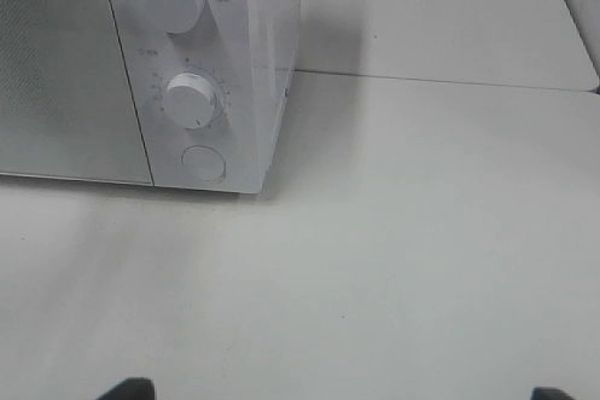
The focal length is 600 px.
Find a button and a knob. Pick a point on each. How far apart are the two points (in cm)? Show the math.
Button: at (202, 161), depth ≈ 49.6 cm
Knob: at (190, 100), depth ≈ 44.0 cm
Difference in the image plane ≈ 3.4 cm
Depth difference = 49.6 − 44.0 = 5.6 cm
Straight-line distance = √(difference in the image plane² + depth difference²) = √(3.4² + 5.6²) = 6.6 cm
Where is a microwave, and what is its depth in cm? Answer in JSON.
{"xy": [59, 110], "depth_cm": 47.0}
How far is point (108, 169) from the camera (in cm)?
50.8
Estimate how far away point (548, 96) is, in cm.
67.0
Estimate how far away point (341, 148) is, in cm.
59.0
